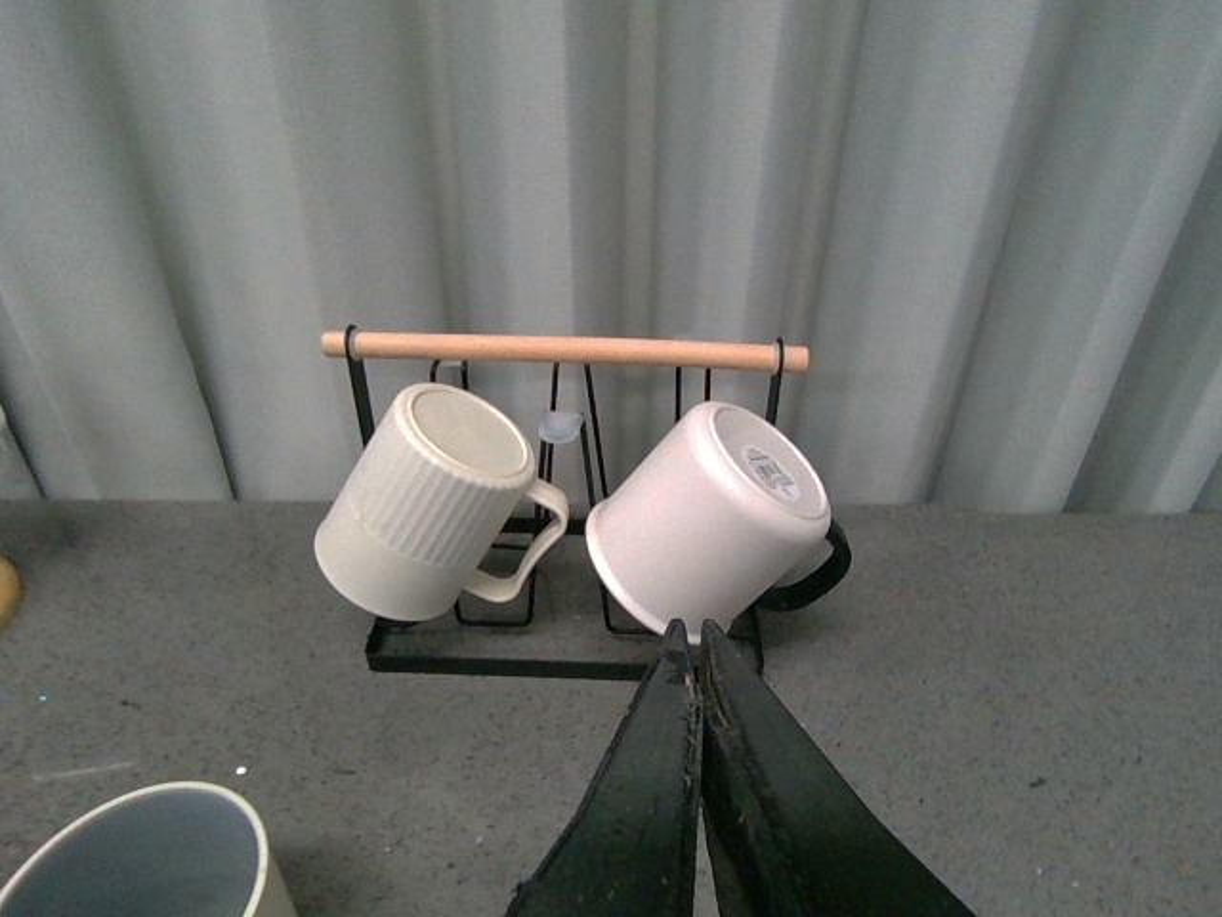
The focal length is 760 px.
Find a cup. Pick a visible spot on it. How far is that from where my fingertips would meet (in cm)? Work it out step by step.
Where the fingertips would meet: at (672, 638), depth ~ 10.0 cm
Cup: at (443, 472), depth ~ 33.7 cm
Forward = object depth - fingertip depth = 33.7 - 10.0 = 23.7 cm
Right of the fingertips ~ -8.2 cm
Down from the fingertips ~ -2.0 cm
Distance = sqrt(forward**2 + right**2 + down**2) = sqrt(23.7**2 + (-8.2)**2 + (-2.0)**2) = 25.2 cm
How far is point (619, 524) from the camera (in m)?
0.37
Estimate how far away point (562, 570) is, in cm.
51.1
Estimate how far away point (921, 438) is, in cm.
56.1
